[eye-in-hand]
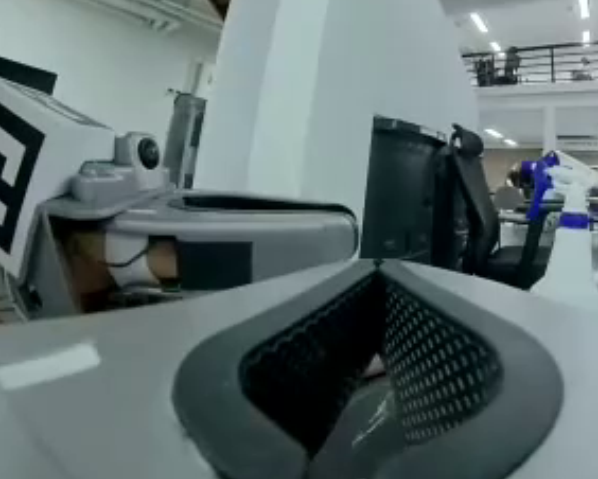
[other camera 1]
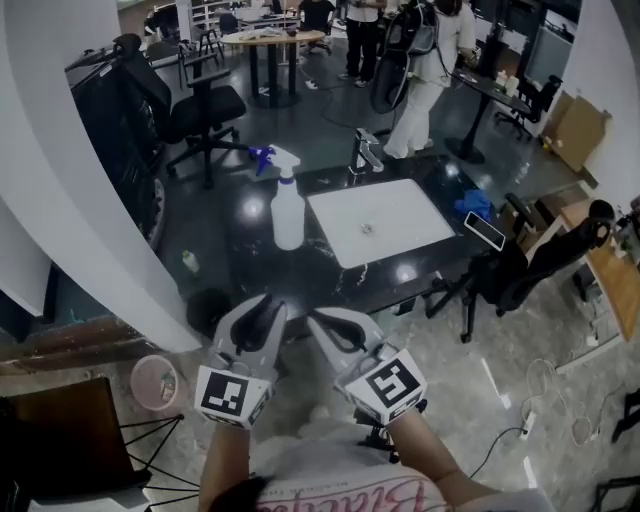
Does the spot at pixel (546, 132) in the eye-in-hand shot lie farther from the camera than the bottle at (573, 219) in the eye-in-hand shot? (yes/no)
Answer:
yes
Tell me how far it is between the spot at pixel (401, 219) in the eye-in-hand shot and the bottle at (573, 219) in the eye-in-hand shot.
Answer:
94.6 cm
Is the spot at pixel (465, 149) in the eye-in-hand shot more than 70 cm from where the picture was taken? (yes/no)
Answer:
yes
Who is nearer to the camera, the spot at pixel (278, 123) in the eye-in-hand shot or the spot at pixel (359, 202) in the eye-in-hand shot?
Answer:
the spot at pixel (278, 123) in the eye-in-hand shot
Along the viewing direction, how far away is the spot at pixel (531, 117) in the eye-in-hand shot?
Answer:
444.3 cm
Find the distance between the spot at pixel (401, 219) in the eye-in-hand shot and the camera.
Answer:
119.6 cm
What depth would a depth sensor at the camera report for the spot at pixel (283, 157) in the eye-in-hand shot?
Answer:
70.3 cm
